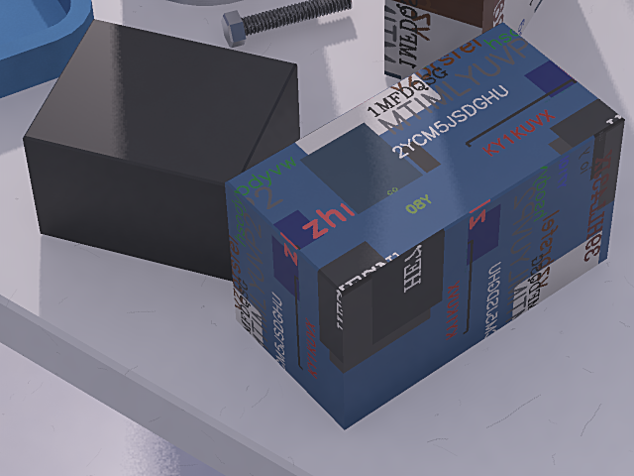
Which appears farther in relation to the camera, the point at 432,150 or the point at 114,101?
the point at 114,101

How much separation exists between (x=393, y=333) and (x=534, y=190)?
0.216ft

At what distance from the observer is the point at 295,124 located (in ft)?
2.478

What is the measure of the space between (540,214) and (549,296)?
0.162 feet

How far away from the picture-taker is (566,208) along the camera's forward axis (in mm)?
698

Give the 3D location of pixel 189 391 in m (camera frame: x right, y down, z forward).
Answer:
(-0.044, 0.052, 0.707)

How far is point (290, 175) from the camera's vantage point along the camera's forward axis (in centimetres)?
67.2

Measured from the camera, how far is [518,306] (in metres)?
0.719

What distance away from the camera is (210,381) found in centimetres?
70.9

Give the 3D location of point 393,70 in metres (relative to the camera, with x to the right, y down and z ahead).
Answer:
(0.030, -0.065, 0.801)

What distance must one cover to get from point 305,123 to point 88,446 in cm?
109.7

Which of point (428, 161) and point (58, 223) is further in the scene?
point (58, 223)

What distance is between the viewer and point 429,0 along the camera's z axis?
76.5 centimetres

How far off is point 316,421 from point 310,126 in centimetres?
13.9

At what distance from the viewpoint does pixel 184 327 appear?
72.5 cm

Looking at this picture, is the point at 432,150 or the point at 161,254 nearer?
the point at 432,150

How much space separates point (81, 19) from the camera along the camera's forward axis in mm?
802
